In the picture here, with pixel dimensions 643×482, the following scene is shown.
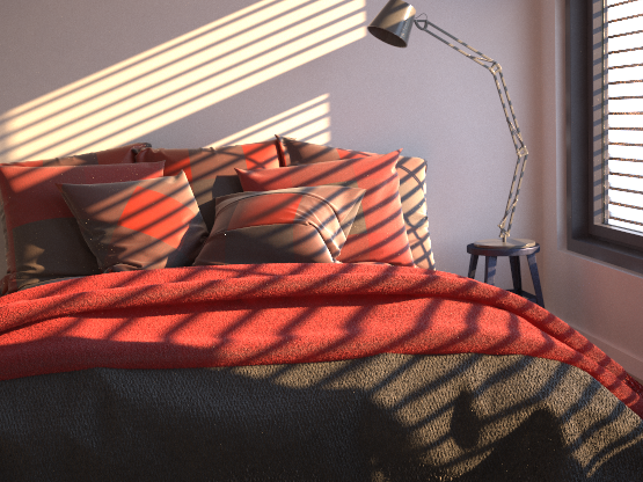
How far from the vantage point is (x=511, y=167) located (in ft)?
17.1

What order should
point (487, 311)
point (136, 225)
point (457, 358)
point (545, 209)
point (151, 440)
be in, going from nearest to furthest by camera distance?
point (151, 440), point (457, 358), point (487, 311), point (136, 225), point (545, 209)

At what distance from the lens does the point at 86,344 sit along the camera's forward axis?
111 inches

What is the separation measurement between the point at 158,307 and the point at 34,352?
441 mm

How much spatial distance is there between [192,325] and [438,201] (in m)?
2.42

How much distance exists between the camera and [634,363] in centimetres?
429

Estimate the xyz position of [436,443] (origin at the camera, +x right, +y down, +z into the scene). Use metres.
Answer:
(0.31, 0.55, 2.81)

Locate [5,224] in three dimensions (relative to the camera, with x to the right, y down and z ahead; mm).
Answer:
(-1405, -75, 4496)

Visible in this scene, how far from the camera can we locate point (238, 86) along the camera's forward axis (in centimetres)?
495

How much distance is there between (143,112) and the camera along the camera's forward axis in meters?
4.89

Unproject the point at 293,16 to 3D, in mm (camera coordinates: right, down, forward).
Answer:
(-135, -1081, 4947)

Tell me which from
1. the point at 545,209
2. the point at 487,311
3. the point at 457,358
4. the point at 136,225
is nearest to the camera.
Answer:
the point at 457,358

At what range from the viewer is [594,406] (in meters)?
2.86

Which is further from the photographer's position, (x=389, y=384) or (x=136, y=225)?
(x=136, y=225)

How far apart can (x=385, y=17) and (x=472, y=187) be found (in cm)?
113

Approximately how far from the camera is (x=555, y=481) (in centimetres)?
274

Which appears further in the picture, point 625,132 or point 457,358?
point 625,132

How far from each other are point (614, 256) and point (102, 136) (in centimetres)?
242

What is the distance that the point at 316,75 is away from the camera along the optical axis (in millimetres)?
4998

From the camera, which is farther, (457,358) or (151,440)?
(457,358)

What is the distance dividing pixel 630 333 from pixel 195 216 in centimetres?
188

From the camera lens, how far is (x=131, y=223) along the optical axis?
4104 millimetres

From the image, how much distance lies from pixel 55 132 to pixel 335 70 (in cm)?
138
